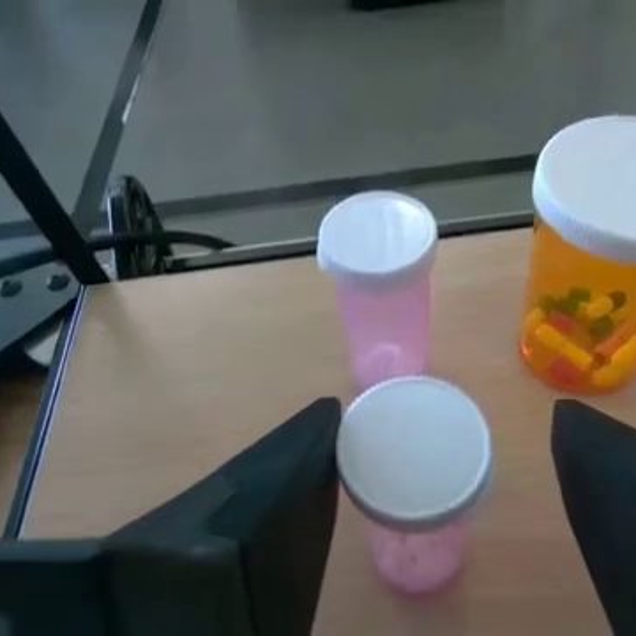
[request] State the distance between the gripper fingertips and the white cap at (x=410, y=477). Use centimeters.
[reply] 2.0 centimeters
